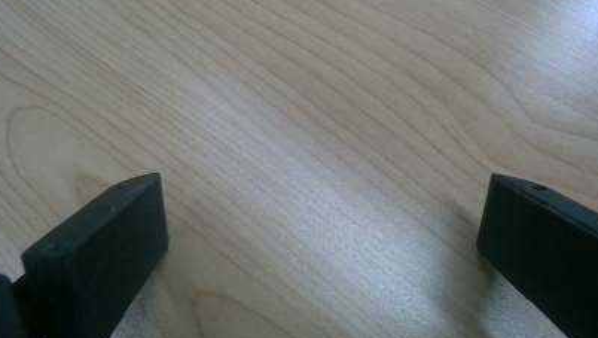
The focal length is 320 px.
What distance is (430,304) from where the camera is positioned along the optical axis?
90 mm

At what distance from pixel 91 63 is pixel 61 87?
0.58 inches

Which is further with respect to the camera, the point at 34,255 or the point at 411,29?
the point at 411,29

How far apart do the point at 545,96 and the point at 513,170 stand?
38 millimetres

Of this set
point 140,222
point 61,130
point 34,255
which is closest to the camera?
point 34,255

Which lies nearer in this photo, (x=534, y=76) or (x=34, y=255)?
(x=34, y=255)

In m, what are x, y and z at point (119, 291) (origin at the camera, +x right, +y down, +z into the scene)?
(-0.037, 0.025, 0.066)

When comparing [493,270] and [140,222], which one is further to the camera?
[493,270]

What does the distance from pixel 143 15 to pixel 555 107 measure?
0.17m

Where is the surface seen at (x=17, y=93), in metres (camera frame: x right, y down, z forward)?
(-0.108, -0.029, 0.121)

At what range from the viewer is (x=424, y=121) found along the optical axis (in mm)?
117

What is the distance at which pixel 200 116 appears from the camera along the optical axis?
117 mm

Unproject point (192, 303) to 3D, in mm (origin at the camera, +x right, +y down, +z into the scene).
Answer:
(-30, 37, 89)

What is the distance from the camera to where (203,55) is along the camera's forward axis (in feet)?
0.43

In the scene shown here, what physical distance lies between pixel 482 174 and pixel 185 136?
10.2 centimetres

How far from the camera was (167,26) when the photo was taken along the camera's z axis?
0.14 m

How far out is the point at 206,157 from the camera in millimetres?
110

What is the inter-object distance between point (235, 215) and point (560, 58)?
14.2 cm

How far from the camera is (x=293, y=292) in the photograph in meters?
0.09

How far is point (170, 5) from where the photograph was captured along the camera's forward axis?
0.471 ft

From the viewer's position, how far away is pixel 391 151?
0.11 m

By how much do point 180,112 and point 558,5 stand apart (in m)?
0.17

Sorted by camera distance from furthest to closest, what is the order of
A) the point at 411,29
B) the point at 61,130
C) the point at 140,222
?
the point at 411,29, the point at 61,130, the point at 140,222
